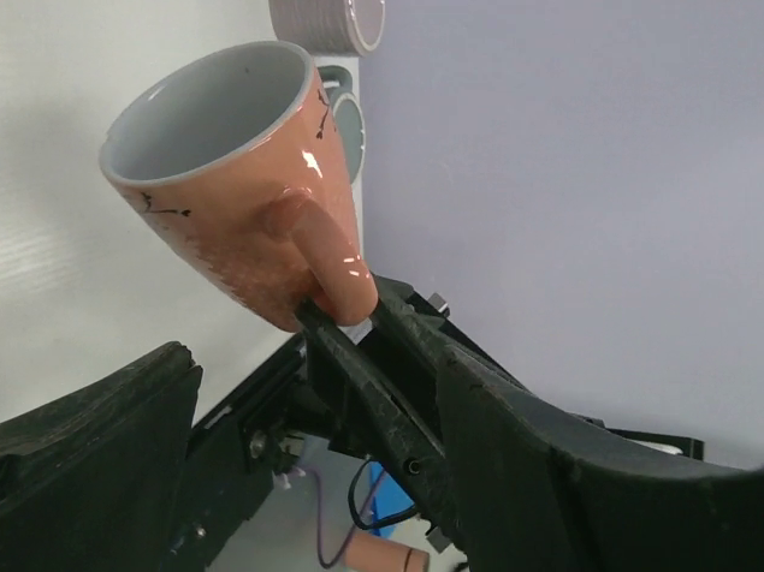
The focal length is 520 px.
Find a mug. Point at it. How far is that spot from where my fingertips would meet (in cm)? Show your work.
Where the fingertips would meet: at (313, 352), depth ≈ 14.9 cm
Mug: at (227, 204), depth ≈ 16.2 cm
Ahead = object depth - fingertip depth = 16.2 - 14.9 = 1.3 cm
Right of the fingertips ≈ -2.7 cm
Down from the fingertips ≈ -4.4 cm
Total distance = sqrt(ahead^2 + right^2 + down^2) = sqrt(1.3^2 + (-2.7)^2 + (-4.4)^2) = 5.3 cm
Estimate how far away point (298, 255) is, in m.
0.179
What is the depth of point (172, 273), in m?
0.416
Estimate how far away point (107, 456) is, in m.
0.092
